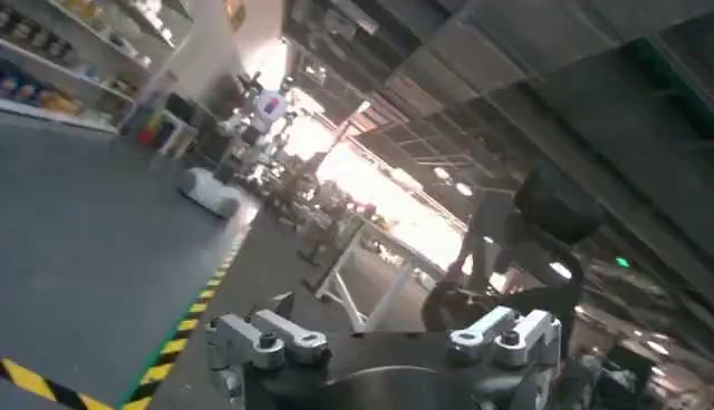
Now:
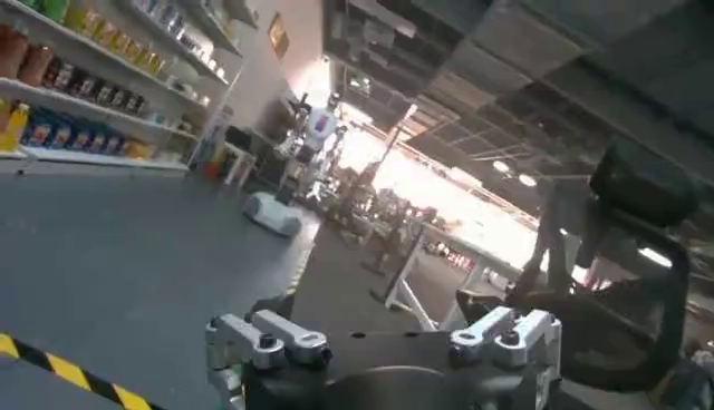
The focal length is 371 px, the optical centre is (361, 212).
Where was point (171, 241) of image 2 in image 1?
[90, 208]
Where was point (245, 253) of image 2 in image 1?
[175, 229]
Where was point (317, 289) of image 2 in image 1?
[248, 273]
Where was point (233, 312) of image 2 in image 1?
[155, 289]
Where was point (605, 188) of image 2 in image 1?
[529, 206]
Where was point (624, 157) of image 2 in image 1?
[544, 178]
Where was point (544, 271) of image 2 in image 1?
[467, 274]
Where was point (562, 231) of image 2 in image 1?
[486, 239]
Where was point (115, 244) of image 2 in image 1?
[21, 204]
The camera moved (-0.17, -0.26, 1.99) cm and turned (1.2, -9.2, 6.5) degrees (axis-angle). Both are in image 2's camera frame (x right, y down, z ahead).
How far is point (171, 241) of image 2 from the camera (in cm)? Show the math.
In image 1: (90, 208)
Lens distortion: small
Without the rotation = (90, 208) rotated by (-1.2, 9.2, -6.5) degrees = (174, 240)
Shift in x = 174 − 171 = 3 px, too small to triangulate
Estimated depth ≈ 215.6 cm
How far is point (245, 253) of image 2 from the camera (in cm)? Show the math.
In image 1: (175, 229)
Lens distortion: small
Without the rotation = (175, 229) rotated by (-1.2, 9.2, -6.5) degrees = (247, 252)
Shift in x = 247 − 245 = 2 px, too small to triangulate
Estimated depth ≈ 267.0 cm
